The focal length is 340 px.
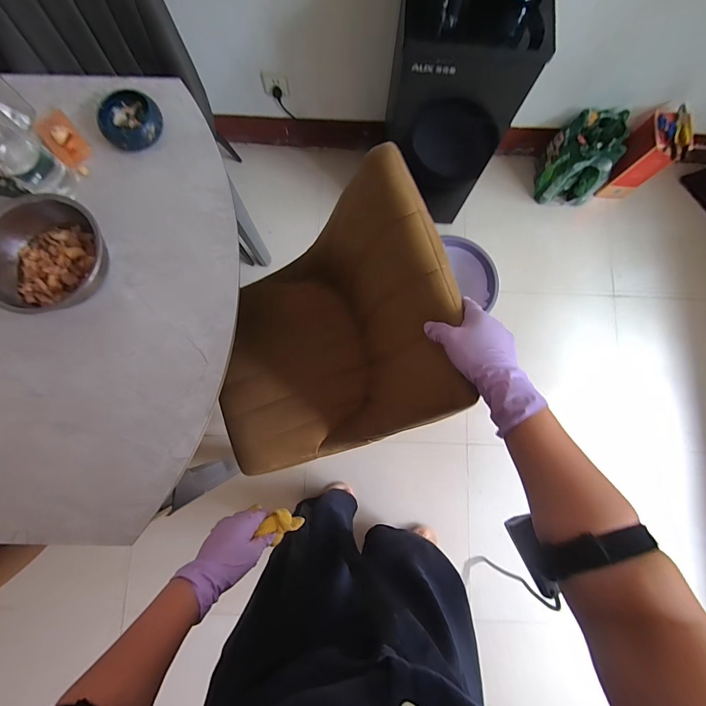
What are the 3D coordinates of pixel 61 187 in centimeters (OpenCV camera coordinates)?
(-51.1, -28.9, 60.3)

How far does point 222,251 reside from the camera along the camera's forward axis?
59.3 cm

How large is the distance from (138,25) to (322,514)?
4.100 feet

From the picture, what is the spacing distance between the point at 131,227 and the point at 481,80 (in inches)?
52.02

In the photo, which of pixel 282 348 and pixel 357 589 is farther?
pixel 282 348

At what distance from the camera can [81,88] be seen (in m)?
0.64

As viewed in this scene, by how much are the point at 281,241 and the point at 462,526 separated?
1.30 metres

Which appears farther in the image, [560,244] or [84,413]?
[560,244]

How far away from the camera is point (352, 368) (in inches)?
36.28

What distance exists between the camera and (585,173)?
1.29m

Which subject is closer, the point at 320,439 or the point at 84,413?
the point at 84,413

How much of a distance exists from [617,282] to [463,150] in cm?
82.3

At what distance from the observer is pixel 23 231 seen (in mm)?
561

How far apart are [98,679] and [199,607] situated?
3.71 inches

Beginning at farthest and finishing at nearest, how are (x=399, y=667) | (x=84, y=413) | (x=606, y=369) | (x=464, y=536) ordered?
(x=606, y=369)
(x=464, y=536)
(x=84, y=413)
(x=399, y=667)

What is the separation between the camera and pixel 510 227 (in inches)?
62.69

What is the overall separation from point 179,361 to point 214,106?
1.06 metres

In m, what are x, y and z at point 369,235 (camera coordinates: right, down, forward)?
(0.023, -0.170, 0.497)

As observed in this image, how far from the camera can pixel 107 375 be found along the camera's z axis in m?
0.56

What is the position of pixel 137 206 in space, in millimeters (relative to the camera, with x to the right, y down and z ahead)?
(-386, -263, 618)

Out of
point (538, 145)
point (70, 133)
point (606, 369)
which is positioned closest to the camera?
point (70, 133)

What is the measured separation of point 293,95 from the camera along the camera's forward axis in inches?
47.80

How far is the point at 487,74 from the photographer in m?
1.24
